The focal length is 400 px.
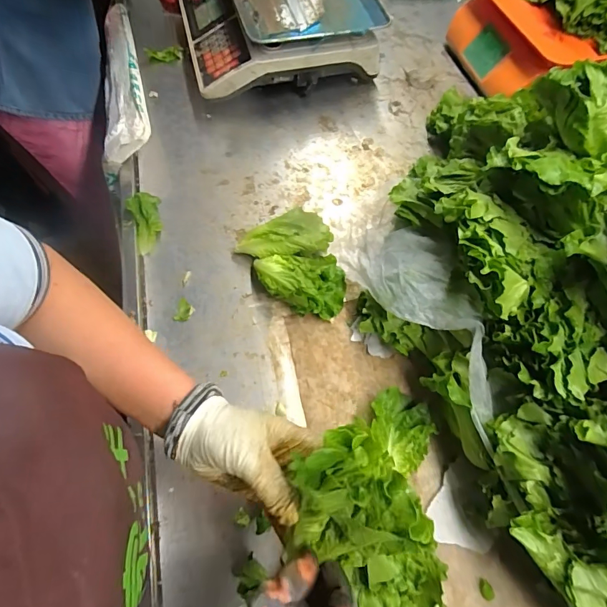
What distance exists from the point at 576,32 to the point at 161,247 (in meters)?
0.731

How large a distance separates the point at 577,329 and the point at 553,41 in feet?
1.866

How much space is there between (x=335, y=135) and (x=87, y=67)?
17.83 inches

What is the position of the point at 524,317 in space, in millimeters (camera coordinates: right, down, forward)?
(200, 11, 369)

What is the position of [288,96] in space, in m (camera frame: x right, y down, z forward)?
(-0.028, -0.373, 0.676)

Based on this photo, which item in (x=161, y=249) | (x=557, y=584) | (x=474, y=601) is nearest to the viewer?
(x=557, y=584)

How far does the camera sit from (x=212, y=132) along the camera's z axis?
64.1 cm

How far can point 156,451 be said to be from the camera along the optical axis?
45.5 cm

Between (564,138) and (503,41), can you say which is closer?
(564,138)

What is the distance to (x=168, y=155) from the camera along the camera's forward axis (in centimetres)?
61.7

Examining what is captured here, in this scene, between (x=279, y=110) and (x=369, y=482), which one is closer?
(x=369, y=482)

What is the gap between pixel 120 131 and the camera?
0.544m

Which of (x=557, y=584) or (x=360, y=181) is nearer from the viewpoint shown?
(x=557, y=584)

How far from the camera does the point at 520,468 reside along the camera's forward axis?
0.360m

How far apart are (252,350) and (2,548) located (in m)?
0.337

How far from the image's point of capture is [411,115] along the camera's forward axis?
0.673m

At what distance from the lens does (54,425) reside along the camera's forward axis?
223 mm

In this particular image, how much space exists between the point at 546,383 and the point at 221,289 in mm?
375

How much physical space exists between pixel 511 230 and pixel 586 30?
0.489 metres

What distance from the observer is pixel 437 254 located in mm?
440

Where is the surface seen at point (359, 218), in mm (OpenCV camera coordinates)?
(81, -128, 578)

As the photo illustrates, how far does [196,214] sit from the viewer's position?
57.6 centimetres

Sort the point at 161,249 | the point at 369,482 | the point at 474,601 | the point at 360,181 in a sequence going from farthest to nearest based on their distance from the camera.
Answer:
the point at 360,181
the point at 161,249
the point at 474,601
the point at 369,482
